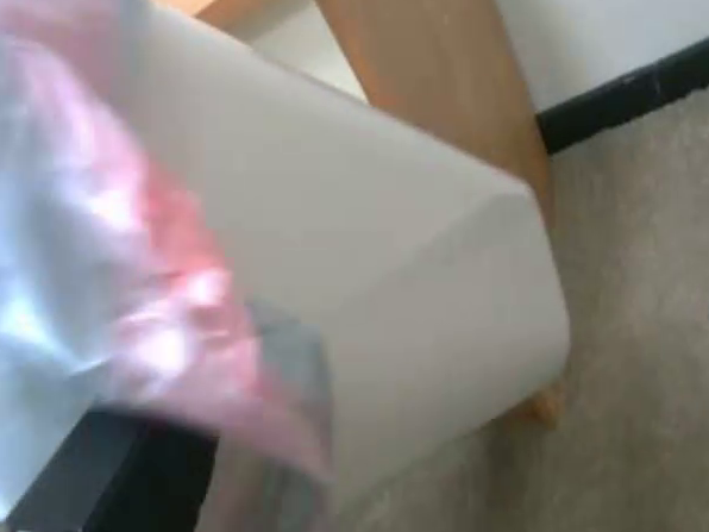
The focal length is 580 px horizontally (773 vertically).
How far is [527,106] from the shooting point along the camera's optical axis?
2.292 ft

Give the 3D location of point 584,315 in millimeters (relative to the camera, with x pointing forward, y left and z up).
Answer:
(601, -251, -41)

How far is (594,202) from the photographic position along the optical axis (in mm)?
672

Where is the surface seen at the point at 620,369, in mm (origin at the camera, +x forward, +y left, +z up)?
(541, -263, -77)

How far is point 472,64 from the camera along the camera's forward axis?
1.779 ft

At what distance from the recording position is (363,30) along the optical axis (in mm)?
366

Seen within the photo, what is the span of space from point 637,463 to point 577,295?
17.2 centimetres

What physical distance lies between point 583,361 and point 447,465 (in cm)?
16.4

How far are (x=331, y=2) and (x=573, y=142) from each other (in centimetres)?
48.9

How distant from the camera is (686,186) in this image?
60.6 cm

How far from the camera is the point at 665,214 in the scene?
1.982 feet

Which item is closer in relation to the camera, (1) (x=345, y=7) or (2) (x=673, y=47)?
(1) (x=345, y=7)

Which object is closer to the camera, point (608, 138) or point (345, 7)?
point (345, 7)

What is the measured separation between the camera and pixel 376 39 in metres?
0.381

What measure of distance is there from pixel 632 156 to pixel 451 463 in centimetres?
35.6

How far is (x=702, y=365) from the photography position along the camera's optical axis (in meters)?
0.494

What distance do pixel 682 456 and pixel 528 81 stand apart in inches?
15.22

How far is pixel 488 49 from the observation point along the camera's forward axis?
0.597 metres

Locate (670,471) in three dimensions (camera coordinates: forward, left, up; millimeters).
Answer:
(466, -272, -134)

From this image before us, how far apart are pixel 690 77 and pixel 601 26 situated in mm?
123
